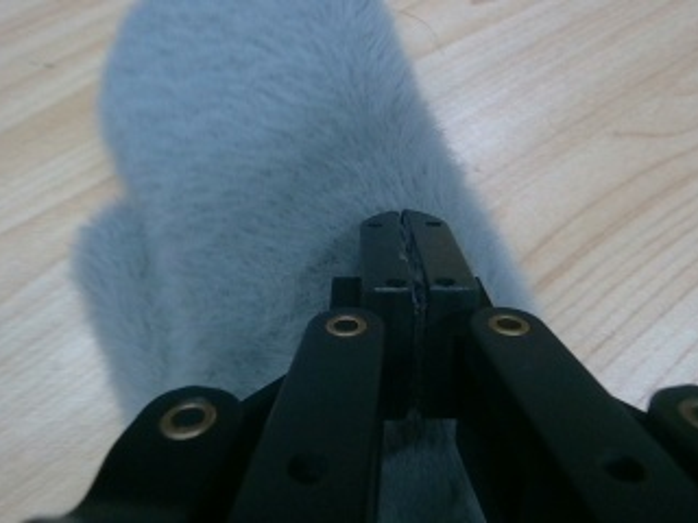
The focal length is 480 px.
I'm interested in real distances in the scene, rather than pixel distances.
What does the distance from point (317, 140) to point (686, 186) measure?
10.5cm

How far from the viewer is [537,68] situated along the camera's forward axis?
144 millimetres

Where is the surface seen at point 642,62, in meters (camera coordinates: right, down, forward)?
(0.091, -0.062, 0.142)

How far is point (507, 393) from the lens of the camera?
0.203 feet

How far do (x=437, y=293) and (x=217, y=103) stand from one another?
8.9cm

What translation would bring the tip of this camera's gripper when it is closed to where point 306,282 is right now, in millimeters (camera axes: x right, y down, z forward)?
(-20, 10, 10)

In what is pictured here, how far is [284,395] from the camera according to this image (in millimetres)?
62

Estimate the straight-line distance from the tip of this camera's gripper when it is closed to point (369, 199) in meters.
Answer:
0.02

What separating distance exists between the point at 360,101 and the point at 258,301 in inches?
2.49

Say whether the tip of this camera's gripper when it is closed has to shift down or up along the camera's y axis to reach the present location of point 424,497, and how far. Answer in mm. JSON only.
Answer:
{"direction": "down", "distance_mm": 52}

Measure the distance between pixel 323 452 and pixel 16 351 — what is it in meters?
0.11

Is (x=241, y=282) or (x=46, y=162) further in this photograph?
(x=46, y=162)

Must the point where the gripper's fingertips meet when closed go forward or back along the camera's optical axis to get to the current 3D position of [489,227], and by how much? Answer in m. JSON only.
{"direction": "forward", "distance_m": 0.020}

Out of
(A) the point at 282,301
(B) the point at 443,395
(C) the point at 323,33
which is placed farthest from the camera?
(C) the point at 323,33

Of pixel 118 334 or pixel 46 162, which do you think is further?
pixel 46 162

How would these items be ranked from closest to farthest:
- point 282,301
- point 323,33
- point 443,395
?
1. point 443,395
2. point 282,301
3. point 323,33

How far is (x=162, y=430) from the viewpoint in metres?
0.06

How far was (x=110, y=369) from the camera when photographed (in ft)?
0.41

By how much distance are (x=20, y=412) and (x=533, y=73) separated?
0.17 m

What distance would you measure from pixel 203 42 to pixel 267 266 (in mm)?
76

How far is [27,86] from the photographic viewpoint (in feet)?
0.50

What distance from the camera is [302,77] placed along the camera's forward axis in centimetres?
13.6

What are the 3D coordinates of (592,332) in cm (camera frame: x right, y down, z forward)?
(6.3, 1.8, 12.0)

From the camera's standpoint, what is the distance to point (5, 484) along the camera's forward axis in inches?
4.64

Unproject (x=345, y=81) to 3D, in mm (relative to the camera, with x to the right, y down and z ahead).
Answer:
(-1, -51, 135)

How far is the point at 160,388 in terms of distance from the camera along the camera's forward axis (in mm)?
107
